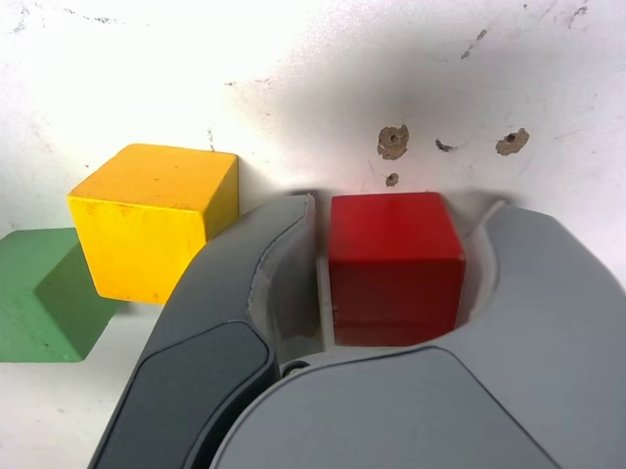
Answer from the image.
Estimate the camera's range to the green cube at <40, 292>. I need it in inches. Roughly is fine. 5 inches
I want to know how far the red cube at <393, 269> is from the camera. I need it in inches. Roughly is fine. 4 inches
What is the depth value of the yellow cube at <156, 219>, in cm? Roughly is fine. 11 centimeters
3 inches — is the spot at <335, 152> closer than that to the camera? no
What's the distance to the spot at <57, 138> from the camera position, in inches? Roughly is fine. 6 inches
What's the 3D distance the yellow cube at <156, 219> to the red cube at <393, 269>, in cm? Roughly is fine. 7 centimeters
